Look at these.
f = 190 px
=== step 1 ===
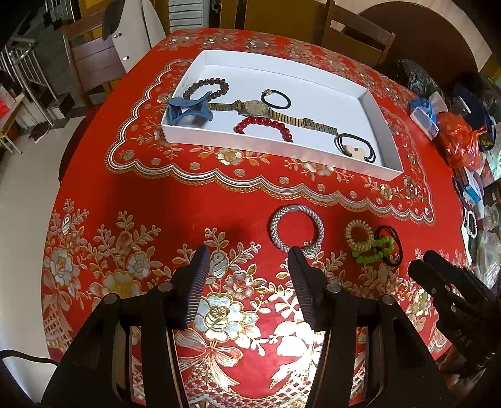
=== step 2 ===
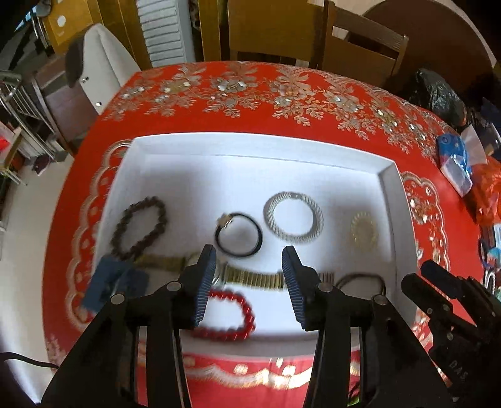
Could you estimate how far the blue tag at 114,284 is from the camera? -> about 13.5 cm
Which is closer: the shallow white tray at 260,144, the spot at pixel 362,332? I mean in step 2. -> the spot at pixel 362,332
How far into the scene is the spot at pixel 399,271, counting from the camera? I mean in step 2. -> about 17.1 cm
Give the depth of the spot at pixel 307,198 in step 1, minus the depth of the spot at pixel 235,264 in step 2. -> 4.1 cm
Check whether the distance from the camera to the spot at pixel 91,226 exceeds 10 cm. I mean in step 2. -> yes
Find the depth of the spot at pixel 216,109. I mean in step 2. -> about 26.1 cm
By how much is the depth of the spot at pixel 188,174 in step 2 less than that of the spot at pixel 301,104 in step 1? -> 5.8 cm
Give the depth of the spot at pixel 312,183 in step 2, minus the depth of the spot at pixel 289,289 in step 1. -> 3.5 cm
